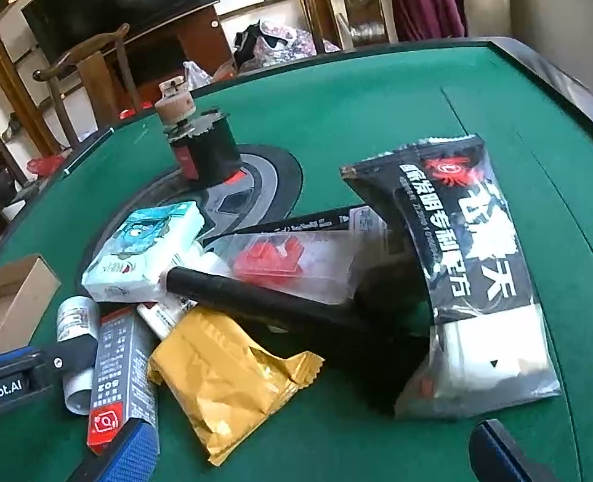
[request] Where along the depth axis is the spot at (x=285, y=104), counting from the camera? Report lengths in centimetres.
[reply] 46.7 cm
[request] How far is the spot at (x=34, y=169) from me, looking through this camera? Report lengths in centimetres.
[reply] 234.2 cm
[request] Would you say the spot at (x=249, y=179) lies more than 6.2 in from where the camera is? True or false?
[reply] true
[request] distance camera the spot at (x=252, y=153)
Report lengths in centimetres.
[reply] 37.7 cm
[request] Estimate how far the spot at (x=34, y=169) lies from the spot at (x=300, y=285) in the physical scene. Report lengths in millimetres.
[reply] 2992 mm
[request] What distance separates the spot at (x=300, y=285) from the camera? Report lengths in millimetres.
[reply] 185 mm
